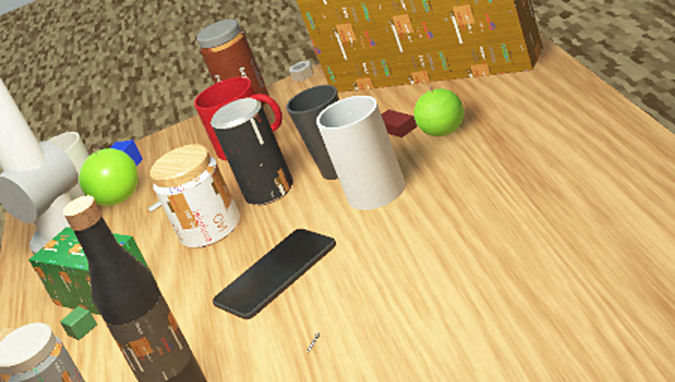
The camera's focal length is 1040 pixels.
Estimate how far from the lens the box at [419, 6] is.
A: 1.36 m B: 0.39 m C: 0.73 m
-> A: 1.36 m
Where along the depth axis is pixel [131, 301], counting from the camera?
A: 0.94 m B: 3.31 m C: 1.77 m D: 6.20 m
-> A: 0.94 m
Need depth of the can at [252, 152] from the camera.
A: 2.35 m B: 1.25 m
-> B: 1.25 m
